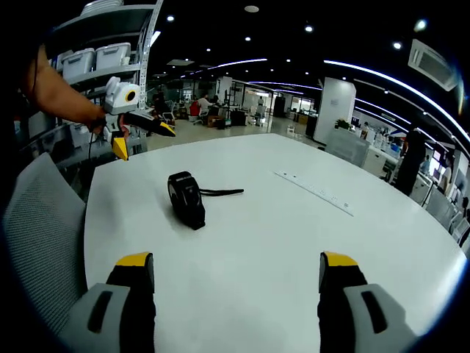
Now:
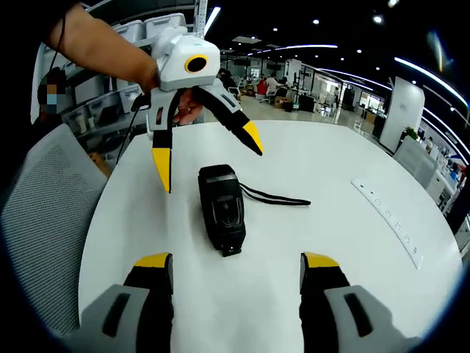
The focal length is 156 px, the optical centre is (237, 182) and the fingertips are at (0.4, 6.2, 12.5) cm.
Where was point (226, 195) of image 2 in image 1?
[189, 185]
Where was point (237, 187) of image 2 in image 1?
[195, 182]
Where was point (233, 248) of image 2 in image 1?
[200, 222]
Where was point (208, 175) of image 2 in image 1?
[176, 177]
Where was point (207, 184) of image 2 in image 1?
[177, 182]
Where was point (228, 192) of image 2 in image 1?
[190, 184]
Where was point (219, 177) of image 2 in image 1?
[184, 177]
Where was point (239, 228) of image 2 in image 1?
[200, 206]
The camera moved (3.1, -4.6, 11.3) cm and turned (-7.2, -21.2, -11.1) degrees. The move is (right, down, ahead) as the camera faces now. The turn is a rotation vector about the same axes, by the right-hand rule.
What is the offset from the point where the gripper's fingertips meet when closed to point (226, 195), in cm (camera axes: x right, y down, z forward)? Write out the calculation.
Same point in image 1: (189, 185)
Lens distortion: small
With the camera's turn undone = (189, 185) rotated by (7.2, 21.2, 11.1) degrees = (250, 162)
Shift in y = 162 − 195 = -33 px
Pixels from centre = 162 − 182 = -20 px
Depth = (focal length × move down − pixels from centre × move ahead) / shift = (156 × (-4.6) − (-20) × 11.3) / (-33) = (-717.6 − (-226)) / (-33) = -491.6 / (-33) = 14.9 cm
Right of the camera = (x − centre x) × depth / focal length = (226 − 237) × 14.9 / 156 = -1.1 cm
Down from the camera = (y − centre y) × depth / focal length = (195 − 182) × 14.9 / 156 = 1.2 cm
Offset = (right, down, depth) − fingertips = (-1.1, 1.2, 14.9) − (0.4, 6.2, 12.5) = (-1.5, -5.0, 2.4) cm
If I closed now, would that point be between the fingertips? no
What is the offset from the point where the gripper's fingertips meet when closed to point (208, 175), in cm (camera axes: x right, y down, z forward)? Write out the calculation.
Same point in image 1: (176, 177)
Lens distortion: too large to triangulate
Depth by eye ≈ 16.9 cm
Right of the camera = (x − centre x) × depth / focal length = (208 − 237) × 16.9 / 156 = -3.1 cm
Down from the camera = (y − centre y) × depth / focal length = (175 − 182) × 16.9 / 156 = -0.8 cm
Offset = (right, down, depth) − fingertips = (-3.1, -0.8, 16.9) − (0.4, 6.2, 12.5) = (-3.5, -7.0, 4.4) cm
If I closed now, would that point be between the fingertips? no
